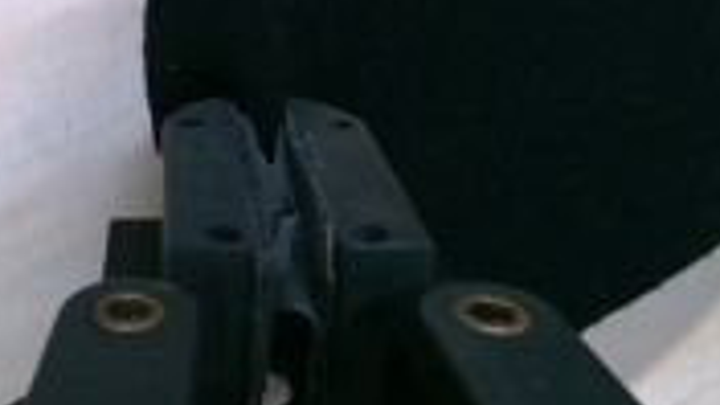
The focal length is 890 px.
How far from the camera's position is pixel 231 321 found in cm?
7.8

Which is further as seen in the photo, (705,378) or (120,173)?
(705,378)

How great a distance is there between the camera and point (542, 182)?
0.15 metres

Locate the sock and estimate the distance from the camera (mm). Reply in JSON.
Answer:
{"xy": [627, 51], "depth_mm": 174}

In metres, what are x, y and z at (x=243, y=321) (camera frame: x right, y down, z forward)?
(-0.010, 0.010, 0.078)

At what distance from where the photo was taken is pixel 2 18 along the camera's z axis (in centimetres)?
14.2

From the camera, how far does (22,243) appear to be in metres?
0.13

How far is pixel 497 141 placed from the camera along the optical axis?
0.15 m

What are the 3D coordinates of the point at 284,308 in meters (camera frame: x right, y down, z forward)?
(-0.007, 0.010, 0.084)

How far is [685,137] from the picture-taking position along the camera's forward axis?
17.1 cm

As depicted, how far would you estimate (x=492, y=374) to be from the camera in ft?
0.23

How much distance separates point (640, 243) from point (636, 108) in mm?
27

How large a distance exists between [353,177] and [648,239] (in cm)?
8.2

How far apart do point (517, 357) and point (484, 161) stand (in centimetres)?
8.4

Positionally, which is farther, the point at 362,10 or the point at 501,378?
the point at 362,10

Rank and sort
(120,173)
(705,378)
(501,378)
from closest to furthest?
(501,378), (120,173), (705,378)

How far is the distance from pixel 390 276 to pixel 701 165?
0.11 meters

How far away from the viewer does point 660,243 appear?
0.16 metres
